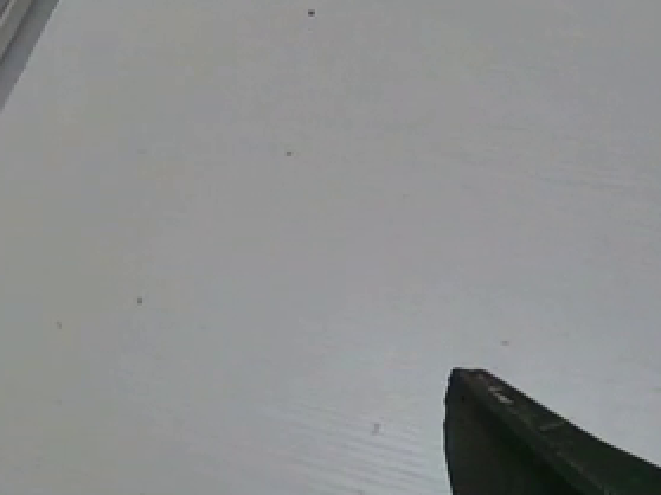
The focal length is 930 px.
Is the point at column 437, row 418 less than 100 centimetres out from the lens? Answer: yes
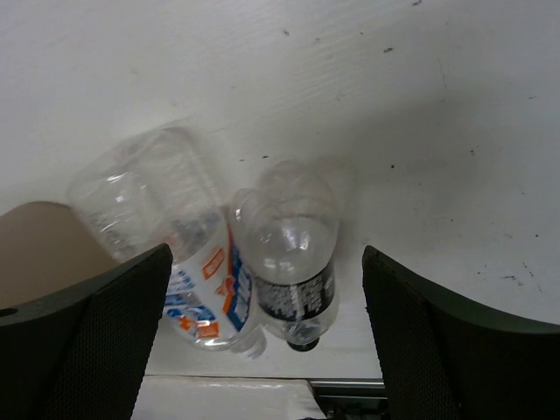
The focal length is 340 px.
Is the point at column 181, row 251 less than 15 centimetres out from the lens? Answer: no
